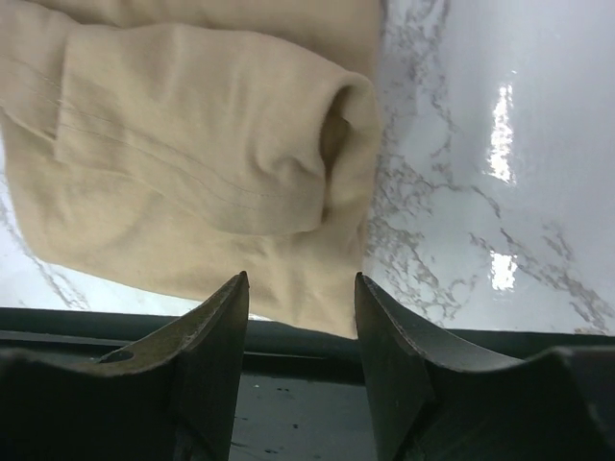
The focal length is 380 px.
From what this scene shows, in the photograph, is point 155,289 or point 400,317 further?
point 155,289

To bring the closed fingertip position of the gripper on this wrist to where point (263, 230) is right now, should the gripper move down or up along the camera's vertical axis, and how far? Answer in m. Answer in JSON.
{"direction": "up", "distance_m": 0.021}

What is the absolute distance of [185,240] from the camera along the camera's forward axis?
0.193 metres

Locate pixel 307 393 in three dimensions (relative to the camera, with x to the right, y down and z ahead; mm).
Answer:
(1, 97, 225)

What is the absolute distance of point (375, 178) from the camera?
0.545 feet

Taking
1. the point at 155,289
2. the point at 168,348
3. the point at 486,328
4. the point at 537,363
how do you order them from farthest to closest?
the point at 155,289 → the point at 486,328 → the point at 168,348 → the point at 537,363

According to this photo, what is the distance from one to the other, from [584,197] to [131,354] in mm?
161

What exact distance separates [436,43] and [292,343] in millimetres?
167

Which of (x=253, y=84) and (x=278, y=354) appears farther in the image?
(x=278, y=354)

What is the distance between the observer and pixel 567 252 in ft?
0.494

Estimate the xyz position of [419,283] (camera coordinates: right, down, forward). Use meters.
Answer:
(0.054, 0.025, 0.177)

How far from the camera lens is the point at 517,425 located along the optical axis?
0.043 m

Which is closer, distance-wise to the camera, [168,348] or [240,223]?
[168,348]

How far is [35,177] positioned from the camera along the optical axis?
0.689 feet

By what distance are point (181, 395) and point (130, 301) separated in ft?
0.679

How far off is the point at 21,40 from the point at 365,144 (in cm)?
17.3

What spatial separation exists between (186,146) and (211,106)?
0.021 m

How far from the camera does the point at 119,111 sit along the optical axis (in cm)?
15.6

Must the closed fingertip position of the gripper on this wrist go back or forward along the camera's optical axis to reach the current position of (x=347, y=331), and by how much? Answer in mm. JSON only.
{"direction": "forward", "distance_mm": 39}

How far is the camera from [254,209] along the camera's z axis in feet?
0.499

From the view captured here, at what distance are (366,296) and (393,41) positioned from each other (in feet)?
0.321

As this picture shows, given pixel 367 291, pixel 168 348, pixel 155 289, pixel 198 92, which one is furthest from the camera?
pixel 155 289

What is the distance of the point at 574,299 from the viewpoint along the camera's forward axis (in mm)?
156

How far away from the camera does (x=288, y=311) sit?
19.3 centimetres

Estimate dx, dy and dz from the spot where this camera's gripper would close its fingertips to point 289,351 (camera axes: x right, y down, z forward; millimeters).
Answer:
(-8, 50, 74)

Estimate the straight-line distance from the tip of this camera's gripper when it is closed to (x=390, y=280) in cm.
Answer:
5.4

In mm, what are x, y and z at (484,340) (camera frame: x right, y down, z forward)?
(85, 52, 178)
